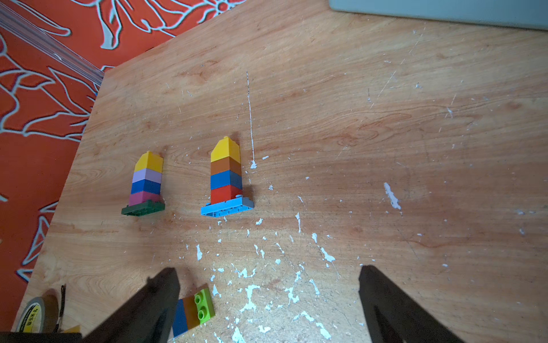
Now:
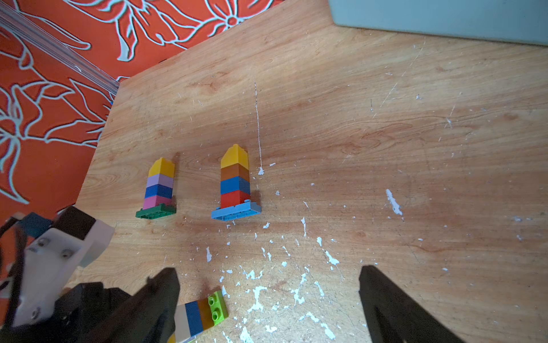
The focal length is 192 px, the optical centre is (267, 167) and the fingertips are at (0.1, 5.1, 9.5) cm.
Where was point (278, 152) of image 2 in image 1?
[271, 144]
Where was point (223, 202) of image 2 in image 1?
[214, 197]
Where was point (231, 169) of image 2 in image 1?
[221, 163]
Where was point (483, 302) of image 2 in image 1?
[484, 299]
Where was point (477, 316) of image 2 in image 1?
[478, 313]
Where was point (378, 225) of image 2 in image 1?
[375, 220]
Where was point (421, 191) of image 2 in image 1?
[421, 184]
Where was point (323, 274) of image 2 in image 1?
[319, 272]
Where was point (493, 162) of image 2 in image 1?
[495, 153]
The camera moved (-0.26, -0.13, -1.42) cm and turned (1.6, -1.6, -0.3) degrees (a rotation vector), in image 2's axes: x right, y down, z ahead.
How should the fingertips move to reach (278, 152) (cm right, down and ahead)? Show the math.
Match in image 1: (271, 144)
Lens distortion: small
With the camera's turn undone = (271, 144) rotated by (-1.6, 1.6, 0.3) degrees = (276, 149)
Disparity in y = 149 − 152 = -3 px, too small to triangulate
Depth ≈ 30.1 cm
Right of the camera ≈ 1.6 cm
Down from the camera ≈ -2.1 cm
Offset = (right, down, depth) − fingertips = (1.6, -2.1, 30.1) − (0.1, 5.1, 9.5) = (1.5, -7.2, 20.6) cm
Between the fingers? no
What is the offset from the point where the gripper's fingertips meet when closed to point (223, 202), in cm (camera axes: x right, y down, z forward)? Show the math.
Match in image 1: (214, 197)
Lens distortion: small
With the camera's turn undone = (214, 197) rotated by (-1.6, 1.6, 0.3) degrees = (219, 202)
Disparity in x = 219 − 223 = -4 px, too small to triangulate
Depth ≈ 27.4 cm
Right of the camera ≈ -6.3 cm
Down from the camera ≈ 4.7 cm
Offset = (right, down, depth) − fingertips = (-6.3, 4.7, 27.4) − (0.1, 5.1, 9.5) = (-6.4, -0.4, 17.9) cm
Between the fingers? no
